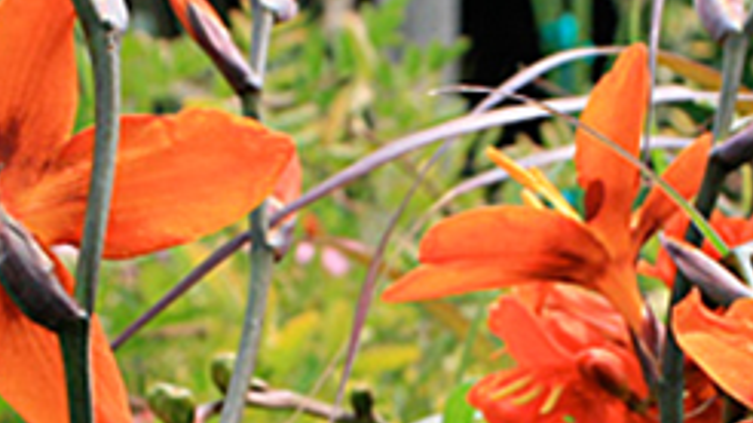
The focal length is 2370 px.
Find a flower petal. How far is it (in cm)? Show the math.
Position in the image: (157, 182)
Edge pixels: (13, 213), (292, 151)
Size in pixels = √((292 - 13)² + (213 - 151)²) = 286 px
Real size ≈ 4.0 cm
Distance from the camera = focal length · real size / size in pixels = 2370 · 4.0 / 286 = 33.1 cm
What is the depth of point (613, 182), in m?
0.371
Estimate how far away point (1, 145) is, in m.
0.330
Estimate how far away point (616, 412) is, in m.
0.403
